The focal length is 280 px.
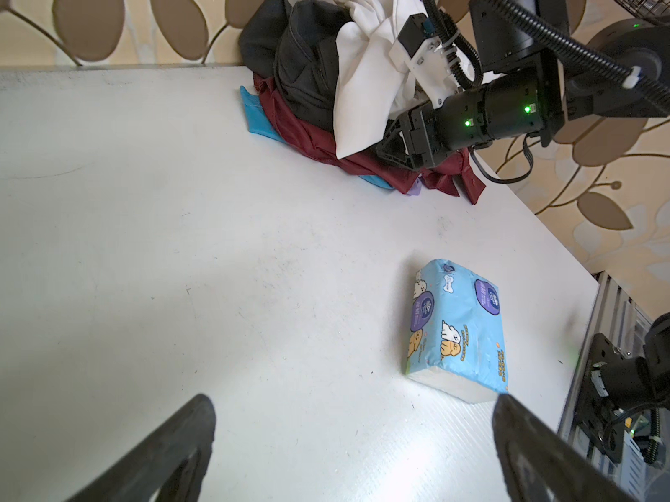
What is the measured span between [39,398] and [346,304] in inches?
10.18

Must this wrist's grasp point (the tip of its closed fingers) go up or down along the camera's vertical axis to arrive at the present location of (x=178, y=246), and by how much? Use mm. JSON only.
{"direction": "up", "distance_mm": 55}

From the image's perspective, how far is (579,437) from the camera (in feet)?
1.15

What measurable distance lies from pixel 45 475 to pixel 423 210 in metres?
0.49

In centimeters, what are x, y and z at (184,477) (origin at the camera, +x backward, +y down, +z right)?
(-8.4, 6.1, -4.3)

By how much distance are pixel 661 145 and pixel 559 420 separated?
1.691 feet

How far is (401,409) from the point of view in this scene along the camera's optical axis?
297mm

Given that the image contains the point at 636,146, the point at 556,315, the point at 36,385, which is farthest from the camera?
the point at 636,146

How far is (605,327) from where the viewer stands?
0.50m

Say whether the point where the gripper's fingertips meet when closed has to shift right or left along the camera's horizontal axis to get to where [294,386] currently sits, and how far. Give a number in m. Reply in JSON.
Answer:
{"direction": "left", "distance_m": 0.044}

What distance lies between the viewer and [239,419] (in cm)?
24.8

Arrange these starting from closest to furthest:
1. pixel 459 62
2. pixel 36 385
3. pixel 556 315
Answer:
1. pixel 36 385
2. pixel 459 62
3. pixel 556 315

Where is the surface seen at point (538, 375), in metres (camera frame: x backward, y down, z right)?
(-0.382, 0.167, 0.293)

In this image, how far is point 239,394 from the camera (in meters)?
0.26

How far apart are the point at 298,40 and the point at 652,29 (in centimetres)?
38.9

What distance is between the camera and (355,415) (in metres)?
0.28

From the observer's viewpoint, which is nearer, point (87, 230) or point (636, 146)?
point (87, 230)

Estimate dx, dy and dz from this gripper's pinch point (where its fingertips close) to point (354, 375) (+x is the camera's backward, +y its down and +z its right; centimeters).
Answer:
(-20.4, 7.3, 1.5)

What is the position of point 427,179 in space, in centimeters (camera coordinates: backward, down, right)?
(-51.3, -12.5, 17.6)

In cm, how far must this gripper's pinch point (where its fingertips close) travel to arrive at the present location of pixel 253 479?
19.7

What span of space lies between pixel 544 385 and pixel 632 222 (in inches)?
17.18

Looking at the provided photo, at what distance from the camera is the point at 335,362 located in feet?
0.98

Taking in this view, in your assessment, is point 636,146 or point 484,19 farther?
point 636,146

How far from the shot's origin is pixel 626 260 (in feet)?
1.88

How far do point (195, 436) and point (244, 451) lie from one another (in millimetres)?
187

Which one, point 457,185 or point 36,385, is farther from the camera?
point 457,185

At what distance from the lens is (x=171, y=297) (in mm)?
280
